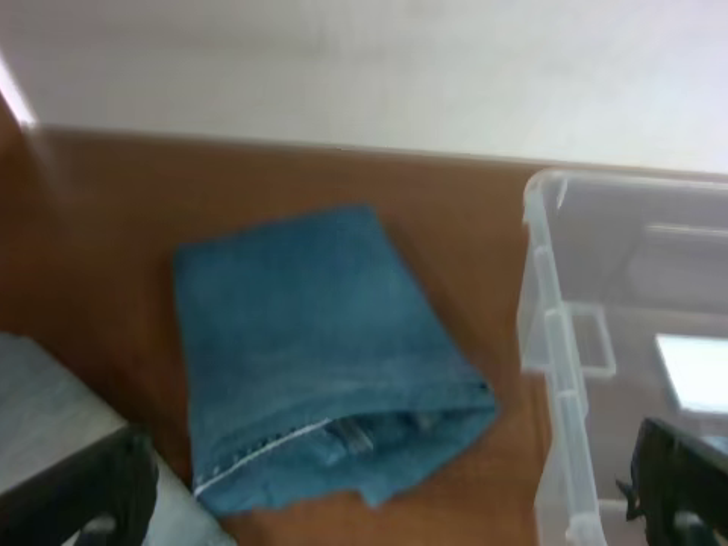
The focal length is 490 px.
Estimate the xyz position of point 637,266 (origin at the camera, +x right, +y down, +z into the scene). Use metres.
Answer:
(0.226, -0.006, 0.389)

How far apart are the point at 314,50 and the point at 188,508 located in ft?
1.55

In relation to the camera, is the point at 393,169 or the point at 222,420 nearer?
the point at 222,420

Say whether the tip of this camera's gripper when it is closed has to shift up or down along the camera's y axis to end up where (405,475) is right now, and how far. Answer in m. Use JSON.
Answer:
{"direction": "down", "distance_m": 0.098}

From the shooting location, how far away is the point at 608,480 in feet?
1.07

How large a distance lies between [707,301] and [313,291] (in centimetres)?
33.9

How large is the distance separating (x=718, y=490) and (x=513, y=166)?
1.876 feet

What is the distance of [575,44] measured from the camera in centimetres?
50.5

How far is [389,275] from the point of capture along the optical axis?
0.41 metres

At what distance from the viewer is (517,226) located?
0.52 meters

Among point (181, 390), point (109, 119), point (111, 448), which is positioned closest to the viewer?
point (111, 448)

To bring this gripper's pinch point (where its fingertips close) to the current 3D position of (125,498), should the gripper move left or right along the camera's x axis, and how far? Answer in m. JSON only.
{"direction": "left", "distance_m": 0.047}

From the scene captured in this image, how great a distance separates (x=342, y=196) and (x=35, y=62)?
0.42 metres

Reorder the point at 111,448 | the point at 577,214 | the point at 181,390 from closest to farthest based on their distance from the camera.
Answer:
the point at 111,448 < the point at 577,214 < the point at 181,390

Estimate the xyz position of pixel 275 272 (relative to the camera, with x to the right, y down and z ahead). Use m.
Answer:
(-0.071, -0.001, 0.403)

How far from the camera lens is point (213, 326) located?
14.37 inches

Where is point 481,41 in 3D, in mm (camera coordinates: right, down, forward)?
(127, -250, 522)

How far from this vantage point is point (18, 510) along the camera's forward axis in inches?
2.61

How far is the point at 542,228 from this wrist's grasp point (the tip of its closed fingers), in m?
0.24

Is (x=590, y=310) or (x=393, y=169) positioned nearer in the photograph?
(x=590, y=310)

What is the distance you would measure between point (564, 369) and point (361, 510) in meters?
0.17

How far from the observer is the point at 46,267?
19.62 inches

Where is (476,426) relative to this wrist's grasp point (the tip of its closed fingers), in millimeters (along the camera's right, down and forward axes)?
(73, 73, 240)

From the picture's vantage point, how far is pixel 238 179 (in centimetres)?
59.4

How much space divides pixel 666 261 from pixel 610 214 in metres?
0.07

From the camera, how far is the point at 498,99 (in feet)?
1.84

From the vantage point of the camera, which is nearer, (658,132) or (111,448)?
(111,448)
